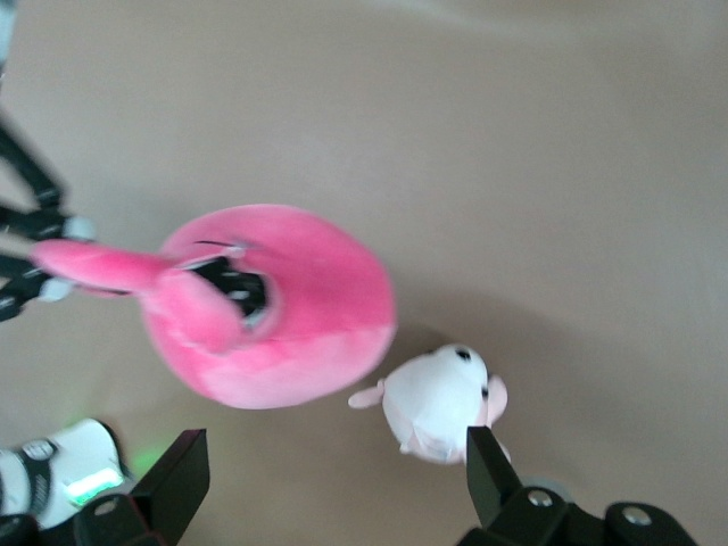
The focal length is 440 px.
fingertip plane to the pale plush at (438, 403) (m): 0.223
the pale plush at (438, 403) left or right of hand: right
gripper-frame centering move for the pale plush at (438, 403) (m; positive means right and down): 0.077, 0.082
